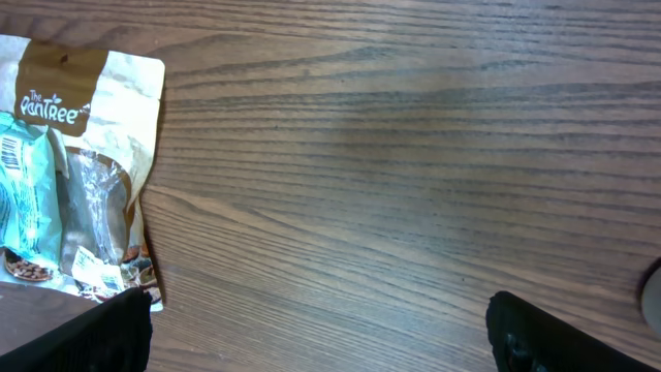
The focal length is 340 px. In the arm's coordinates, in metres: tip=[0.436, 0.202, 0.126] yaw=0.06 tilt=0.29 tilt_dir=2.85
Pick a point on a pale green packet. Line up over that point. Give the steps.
Pale green packet: pixel (31, 223)
Where the gripper would land: (384, 176)
Error right in the picture: about -0.275 m
Error up in the picture: about -0.054 m
Picture right, in the arm's axes = (cos(yaw), sin(yaw)) = (cos(0.06), sin(0.06)) = (0.998, 0.060)
Picture up, in the arm's axes = (-sin(yaw), cos(yaw)) = (-0.060, 0.998)
Move = error right * picture right + error up * picture up = -0.275 * (0.998, 0.060) + (-0.054) * (-0.060, 0.998) = (-0.271, -0.070) m
Goal = tip + move = (0.436, 0.202) + (-0.271, -0.070) = (0.165, 0.132) m
Length of the move = sqrt((-0.271)^2 + (-0.070)^2) = 0.280 m
Already lined up (within 0.02 m)? 0.280 >= 0.02, so no
